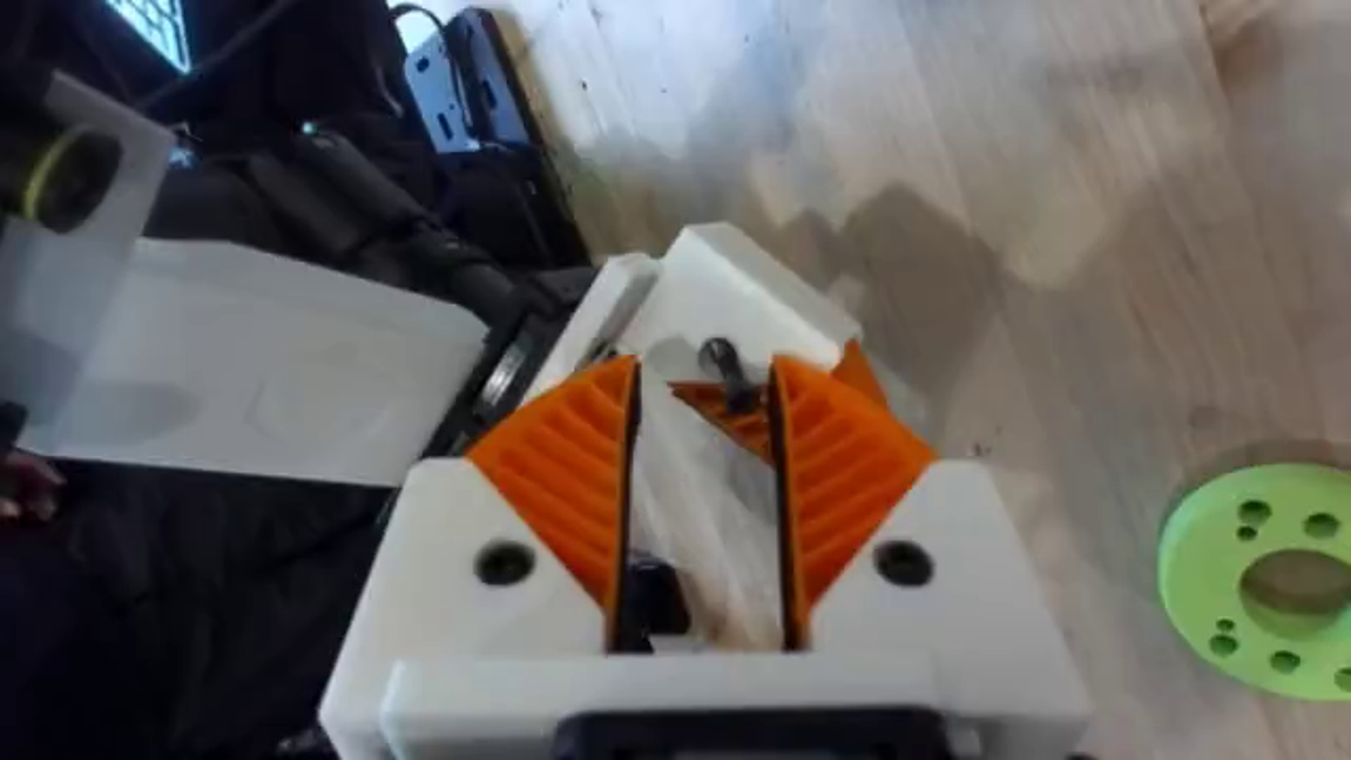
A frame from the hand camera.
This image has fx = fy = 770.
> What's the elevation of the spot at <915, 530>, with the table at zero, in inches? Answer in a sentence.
The spot at <915, 530> is 9.8 in above the table.
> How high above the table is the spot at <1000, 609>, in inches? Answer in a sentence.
Measured up from the table, the spot at <1000, 609> is at 10.1 in.
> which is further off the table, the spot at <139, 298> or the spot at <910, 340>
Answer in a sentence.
Of the spot at <139, 298> and the spot at <910, 340>, the spot at <139, 298> is higher.
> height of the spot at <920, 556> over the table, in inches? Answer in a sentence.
Relative to the table, the height of the spot at <920, 556> is 9.9 in.
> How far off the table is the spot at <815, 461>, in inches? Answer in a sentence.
Relative to the table, the height of the spot at <815, 461> is 9.4 in.
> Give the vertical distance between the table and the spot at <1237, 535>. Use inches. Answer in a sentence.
The spot at <1237, 535> is 0.6 in above the table.
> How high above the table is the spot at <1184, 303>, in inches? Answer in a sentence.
Measured up from the table, the spot at <1184, 303> is at 0.0 in.
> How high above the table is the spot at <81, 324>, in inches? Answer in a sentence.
Relative to the table, the height of the spot at <81, 324> is 10.6 in.
